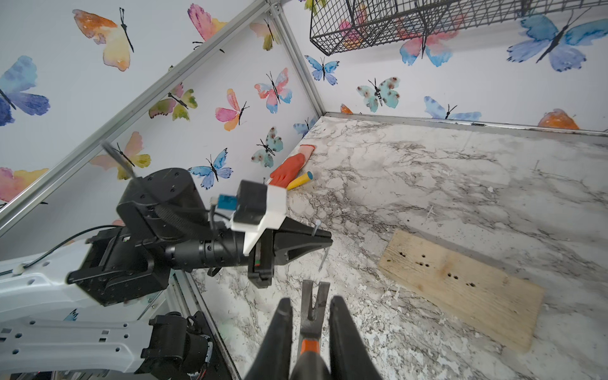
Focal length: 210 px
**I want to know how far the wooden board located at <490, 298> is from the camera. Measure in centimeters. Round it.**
Roughly 30 cm.

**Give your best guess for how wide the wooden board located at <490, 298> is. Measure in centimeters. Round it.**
Roughly 8 cm.

